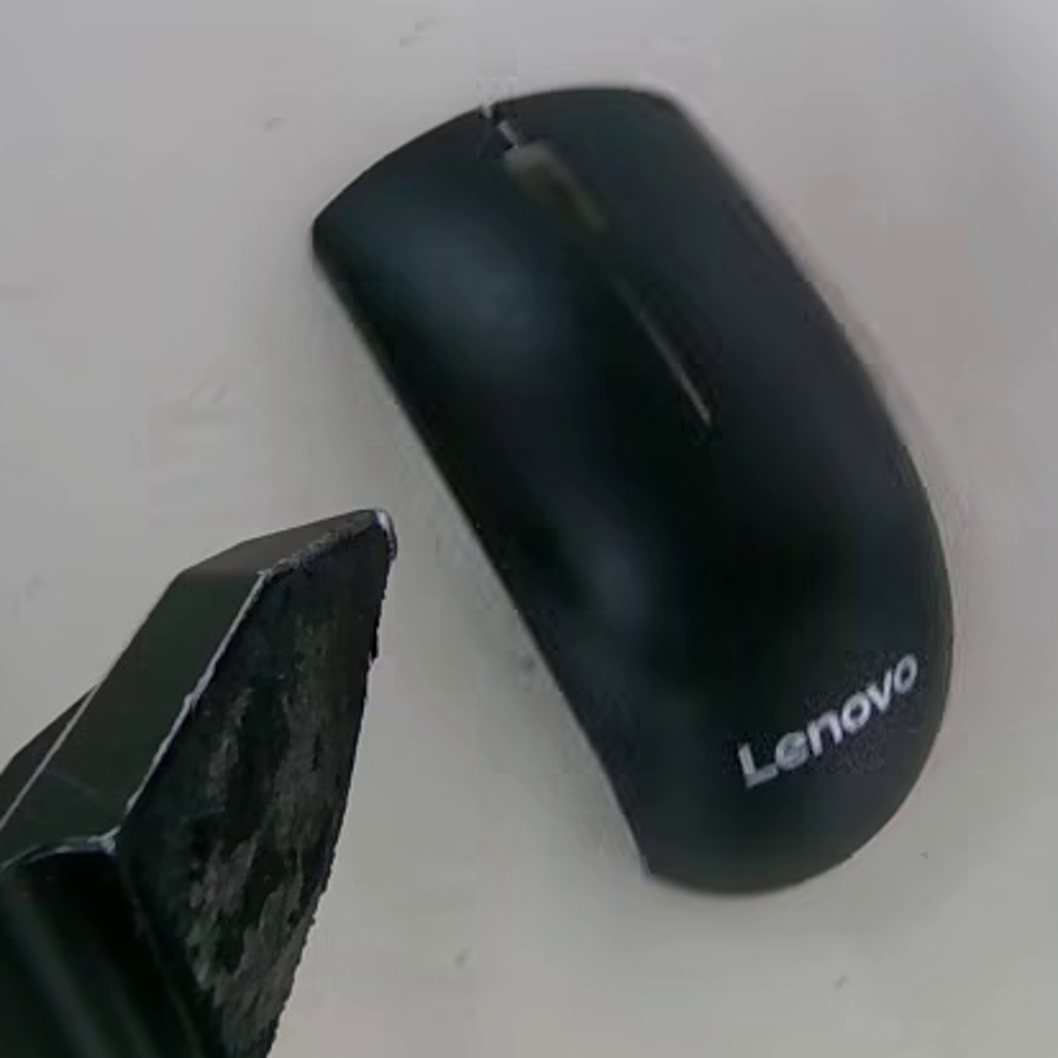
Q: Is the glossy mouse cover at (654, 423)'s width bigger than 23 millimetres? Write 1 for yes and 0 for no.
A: 1
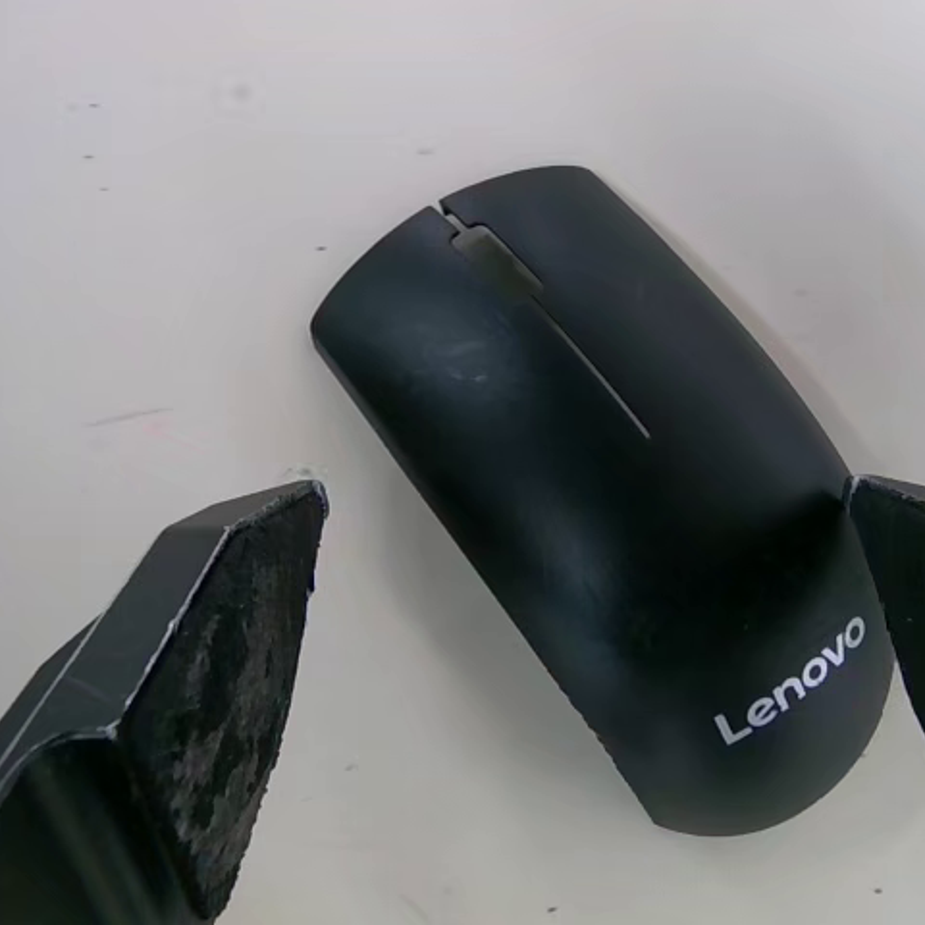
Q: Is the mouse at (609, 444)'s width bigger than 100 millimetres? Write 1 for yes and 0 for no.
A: 0
